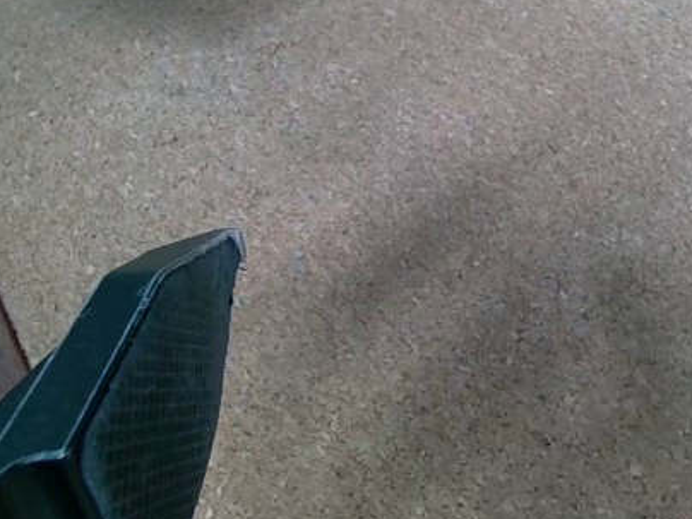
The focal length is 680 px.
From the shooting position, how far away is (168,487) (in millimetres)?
75

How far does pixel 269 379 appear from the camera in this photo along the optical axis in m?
0.177

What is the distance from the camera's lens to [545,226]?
18.9cm

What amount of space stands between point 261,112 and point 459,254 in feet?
0.271

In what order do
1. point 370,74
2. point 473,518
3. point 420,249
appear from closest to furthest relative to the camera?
point 473,518 → point 420,249 → point 370,74

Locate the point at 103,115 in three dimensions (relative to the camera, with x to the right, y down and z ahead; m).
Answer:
(-0.080, -0.048, 0.228)

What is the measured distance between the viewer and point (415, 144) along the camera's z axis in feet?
0.683

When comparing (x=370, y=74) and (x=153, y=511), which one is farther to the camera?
(x=370, y=74)

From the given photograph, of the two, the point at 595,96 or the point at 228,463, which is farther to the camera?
the point at 595,96

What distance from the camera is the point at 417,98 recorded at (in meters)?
0.218

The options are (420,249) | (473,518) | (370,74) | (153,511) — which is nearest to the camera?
(153,511)

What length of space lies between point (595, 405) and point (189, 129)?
148 mm

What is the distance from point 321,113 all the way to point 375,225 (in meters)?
0.047

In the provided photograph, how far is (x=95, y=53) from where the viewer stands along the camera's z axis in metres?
0.243

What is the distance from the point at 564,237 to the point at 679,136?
0.179ft

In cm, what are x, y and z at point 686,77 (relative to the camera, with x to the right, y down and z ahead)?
(11.3, -6.1, 21.0)

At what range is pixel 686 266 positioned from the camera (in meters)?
0.177

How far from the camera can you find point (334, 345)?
17.9cm

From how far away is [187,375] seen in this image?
8.2cm

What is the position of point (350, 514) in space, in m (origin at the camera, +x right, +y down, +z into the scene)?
(0.001, 0.058, 0.158)

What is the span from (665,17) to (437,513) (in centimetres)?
18.5

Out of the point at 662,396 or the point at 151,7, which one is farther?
the point at 151,7

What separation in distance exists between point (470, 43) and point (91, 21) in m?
0.139
